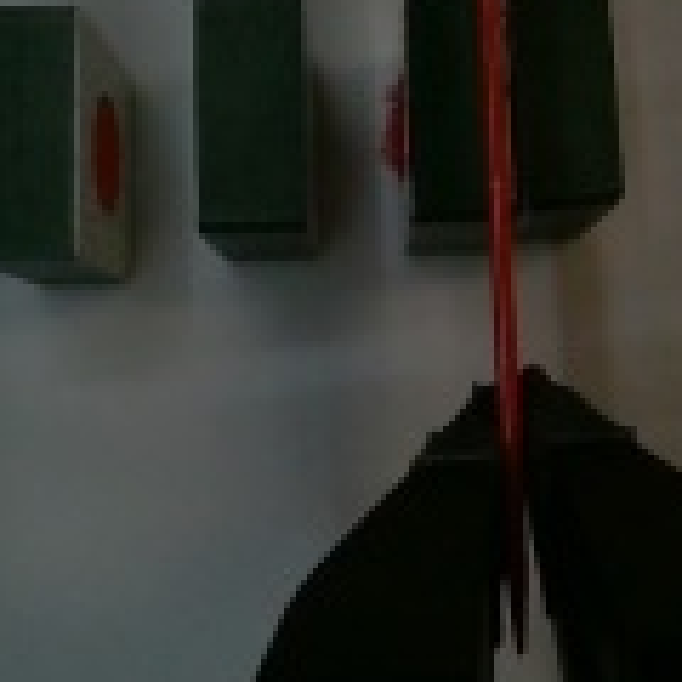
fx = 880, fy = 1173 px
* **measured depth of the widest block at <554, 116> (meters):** 0.164
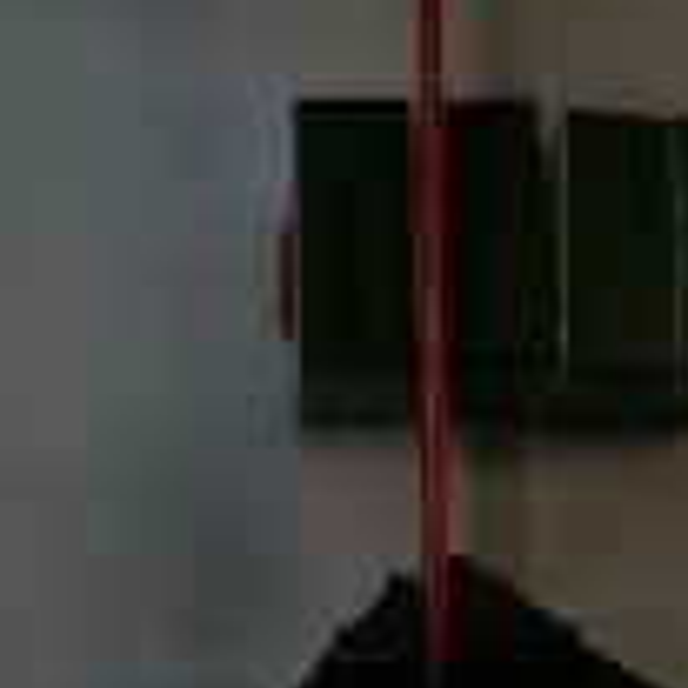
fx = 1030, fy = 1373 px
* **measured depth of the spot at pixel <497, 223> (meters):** 0.174
